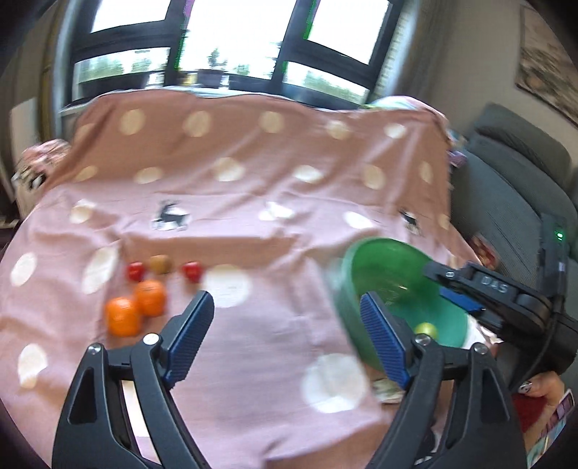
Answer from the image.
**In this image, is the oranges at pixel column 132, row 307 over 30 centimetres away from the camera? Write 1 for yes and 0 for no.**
0

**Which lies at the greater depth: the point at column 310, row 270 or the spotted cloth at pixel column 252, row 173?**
That's the spotted cloth at pixel column 252, row 173.

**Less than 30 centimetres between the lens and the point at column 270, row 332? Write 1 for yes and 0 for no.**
1

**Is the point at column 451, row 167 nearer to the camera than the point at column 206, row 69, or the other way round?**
Closer: the point at column 451, row 167

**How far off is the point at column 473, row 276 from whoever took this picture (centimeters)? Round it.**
It's roughly 12 centimetres from the lens.

